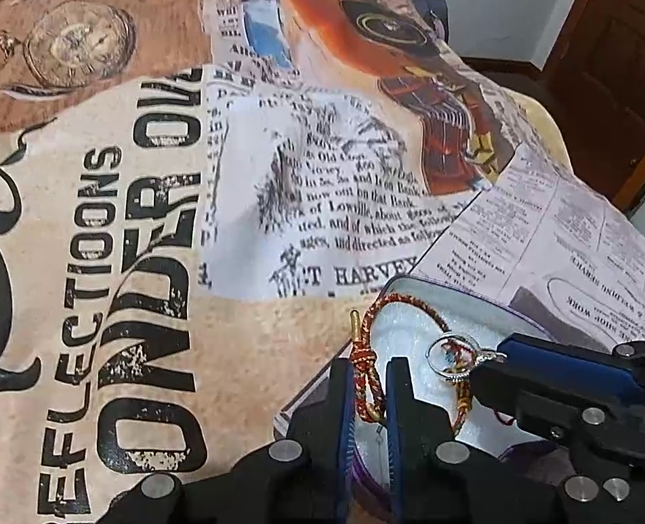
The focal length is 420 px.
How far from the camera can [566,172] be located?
348 mm

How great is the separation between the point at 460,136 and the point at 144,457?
1.055ft

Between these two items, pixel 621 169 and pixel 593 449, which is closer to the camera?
pixel 593 449

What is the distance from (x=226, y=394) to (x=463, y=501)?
11.4cm

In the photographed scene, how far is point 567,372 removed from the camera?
0.391 feet

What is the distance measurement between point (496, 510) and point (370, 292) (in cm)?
15.5

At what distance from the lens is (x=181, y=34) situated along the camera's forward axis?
0.44 metres

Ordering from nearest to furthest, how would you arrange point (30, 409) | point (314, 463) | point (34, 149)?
1. point (314, 463)
2. point (30, 409)
3. point (34, 149)

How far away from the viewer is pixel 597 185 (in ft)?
4.55

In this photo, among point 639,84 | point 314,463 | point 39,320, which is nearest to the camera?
point 314,463

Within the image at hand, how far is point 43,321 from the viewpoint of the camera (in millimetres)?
153

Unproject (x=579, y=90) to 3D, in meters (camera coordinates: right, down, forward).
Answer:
(1.223, -0.853, 1.621)

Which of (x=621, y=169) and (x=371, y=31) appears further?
(x=621, y=169)

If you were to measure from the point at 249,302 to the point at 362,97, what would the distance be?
0.19 metres

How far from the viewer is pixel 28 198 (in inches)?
7.09

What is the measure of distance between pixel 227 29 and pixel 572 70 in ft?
6.09

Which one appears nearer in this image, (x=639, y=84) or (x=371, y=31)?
(x=371, y=31)

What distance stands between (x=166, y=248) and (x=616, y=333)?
9.70 inches

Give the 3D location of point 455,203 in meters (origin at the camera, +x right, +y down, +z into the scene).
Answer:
(0.086, -0.039, 0.261)

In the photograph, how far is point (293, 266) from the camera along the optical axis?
20.5 centimetres

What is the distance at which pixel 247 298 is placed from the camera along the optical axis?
190 millimetres

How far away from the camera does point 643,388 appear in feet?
0.33

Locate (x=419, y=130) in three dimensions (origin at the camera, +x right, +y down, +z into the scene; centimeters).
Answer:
(6.9, -9.7, 28.9)
